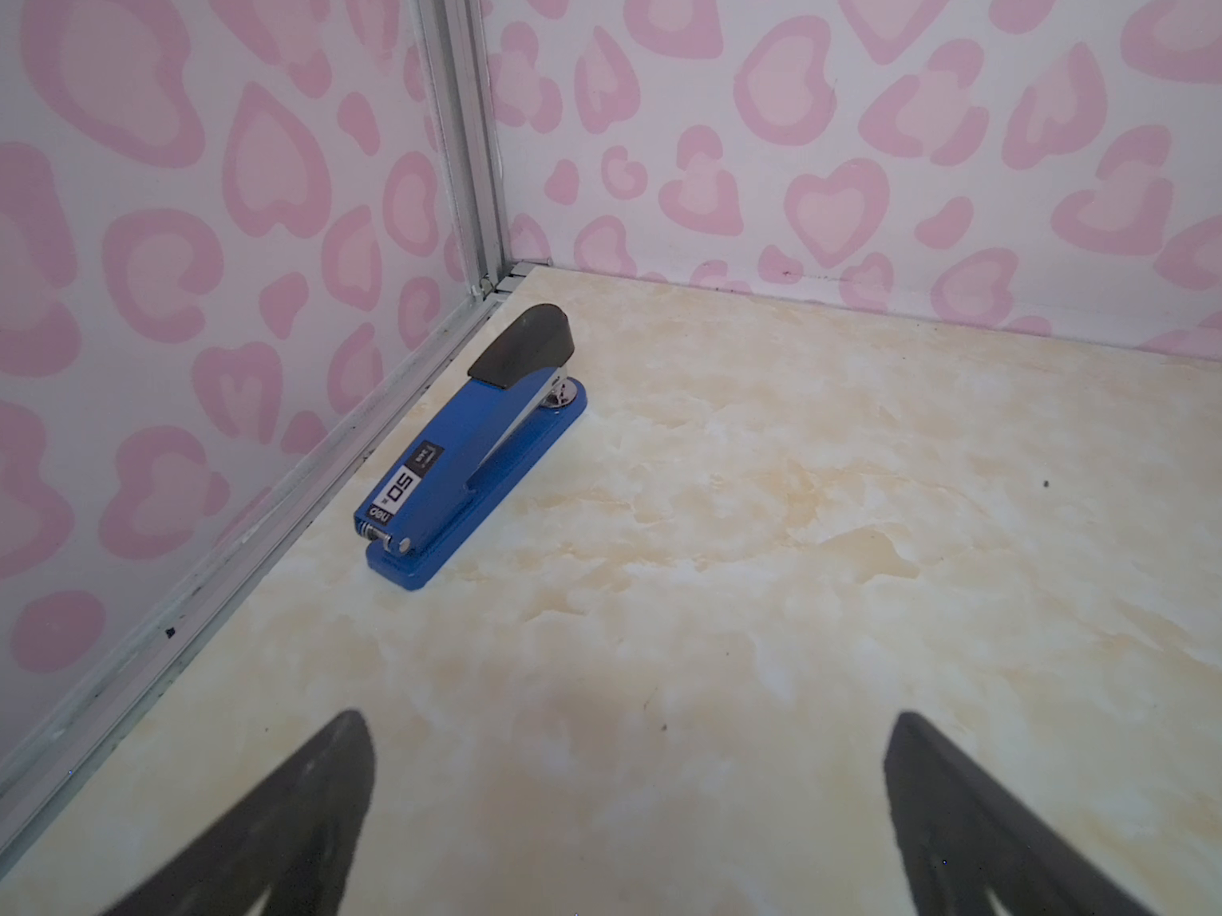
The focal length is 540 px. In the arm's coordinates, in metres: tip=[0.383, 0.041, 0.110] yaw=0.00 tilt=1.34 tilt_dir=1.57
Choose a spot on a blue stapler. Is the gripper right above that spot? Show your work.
Blue stapler: at (470, 448)
Going straight down, the gripper lands at: (620, 898)
Offset right in the image ≈ -0.072 m
Offset up in the image ≈ 0.149 m
Image right, in the arm's axes = (cos(yaw), sin(yaw)) = (cos(0.00), sin(0.00)) = (1.000, 0.000)
Image up, in the arm's axes = (-sin(yaw), cos(yaw)) = (0.000, 1.000)
Move = offset right · image right + offset up · image up = -0.072 · (1.000, 0.000) + 0.149 · (0.000, 1.000) = (-0.072, 0.149) m
Target = tip + move = (0.383, 0.041) + (-0.072, 0.149) = (0.311, 0.190) m
Length of the move = √((-0.072)² + 0.149²) = 0.165 m
Lined up (within 0.02 m)? 0.165 ≥ 0.02, so no
